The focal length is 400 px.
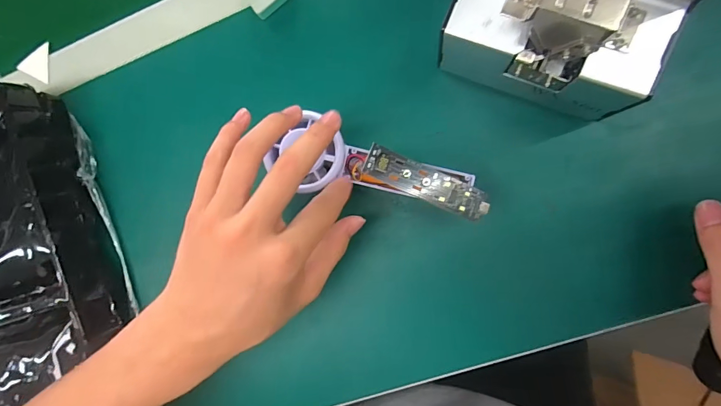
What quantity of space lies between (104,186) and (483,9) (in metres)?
0.35

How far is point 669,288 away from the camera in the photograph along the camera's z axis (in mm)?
291

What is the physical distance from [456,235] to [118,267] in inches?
11.81

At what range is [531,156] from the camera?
309mm

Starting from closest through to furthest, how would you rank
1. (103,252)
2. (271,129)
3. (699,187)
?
(271,129) → (699,187) → (103,252)

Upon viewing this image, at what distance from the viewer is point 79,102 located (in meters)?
0.37

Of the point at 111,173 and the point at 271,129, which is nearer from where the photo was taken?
the point at 271,129

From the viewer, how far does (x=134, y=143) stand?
1.225 ft

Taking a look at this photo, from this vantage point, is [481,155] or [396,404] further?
[396,404]

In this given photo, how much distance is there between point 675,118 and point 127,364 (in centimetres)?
40.4

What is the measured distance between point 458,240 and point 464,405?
16.1 centimetres

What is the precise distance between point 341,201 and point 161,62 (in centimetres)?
23.9

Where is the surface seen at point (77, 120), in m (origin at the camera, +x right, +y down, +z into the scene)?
(-0.269, -0.079, 0.369)

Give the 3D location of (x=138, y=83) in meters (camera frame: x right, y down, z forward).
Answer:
(-0.211, -0.113, 0.368)

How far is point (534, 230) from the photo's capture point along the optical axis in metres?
0.31

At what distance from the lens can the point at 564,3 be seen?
0.689 feet

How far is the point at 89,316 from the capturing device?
0.33 metres

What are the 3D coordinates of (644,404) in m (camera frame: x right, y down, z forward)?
(0.474, 0.335, 0.689)

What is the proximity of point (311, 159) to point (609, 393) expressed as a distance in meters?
0.86

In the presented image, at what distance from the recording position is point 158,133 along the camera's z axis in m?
0.37

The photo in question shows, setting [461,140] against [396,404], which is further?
[396,404]

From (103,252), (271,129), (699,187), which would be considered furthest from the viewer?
(103,252)

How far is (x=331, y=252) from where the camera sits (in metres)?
0.26
